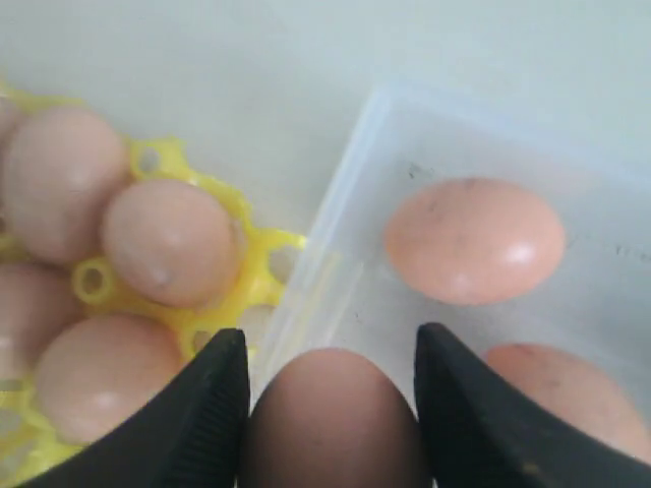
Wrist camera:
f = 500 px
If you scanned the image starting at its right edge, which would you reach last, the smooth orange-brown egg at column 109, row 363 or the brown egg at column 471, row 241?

the smooth orange-brown egg

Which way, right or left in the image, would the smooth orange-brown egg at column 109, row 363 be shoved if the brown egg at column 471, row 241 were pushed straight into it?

left

